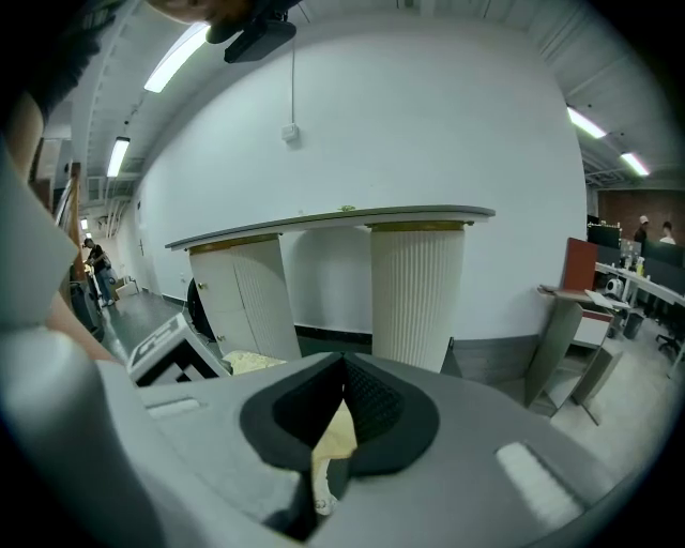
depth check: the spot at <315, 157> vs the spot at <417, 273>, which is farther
The spot at <315, 157>
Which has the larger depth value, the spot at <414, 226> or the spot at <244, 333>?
The spot at <244, 333>
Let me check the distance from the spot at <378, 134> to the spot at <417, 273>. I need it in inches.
29.9 inches
